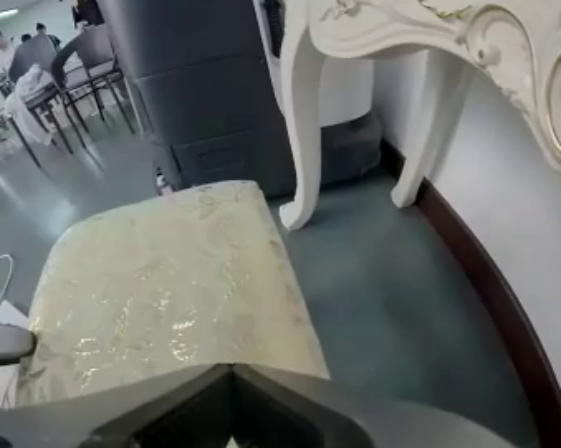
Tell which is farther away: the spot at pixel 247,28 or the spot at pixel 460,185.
The spot at pixel 460,185 sits farther back.

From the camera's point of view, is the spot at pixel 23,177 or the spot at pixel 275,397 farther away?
Looks like the spot at pixel 23,177.

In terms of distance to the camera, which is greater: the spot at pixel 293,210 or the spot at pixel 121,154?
The spot at pixel 121,154 is further away.

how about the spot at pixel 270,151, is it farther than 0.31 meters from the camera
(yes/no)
Yes

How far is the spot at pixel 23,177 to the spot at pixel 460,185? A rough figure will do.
It comes to 2.45 meters.

